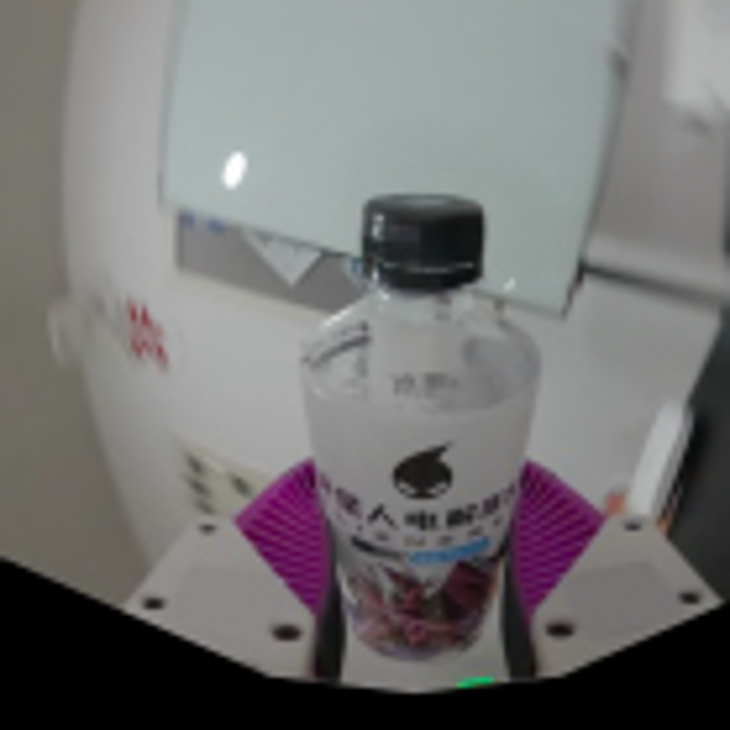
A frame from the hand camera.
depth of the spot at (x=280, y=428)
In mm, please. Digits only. 1625
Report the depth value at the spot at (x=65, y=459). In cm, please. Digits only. 198.0
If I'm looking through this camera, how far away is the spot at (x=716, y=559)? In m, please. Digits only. 0.274
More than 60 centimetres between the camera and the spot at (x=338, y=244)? yep
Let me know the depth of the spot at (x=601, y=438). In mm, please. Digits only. 1286
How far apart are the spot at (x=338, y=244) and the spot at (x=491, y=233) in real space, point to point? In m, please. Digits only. 0.277
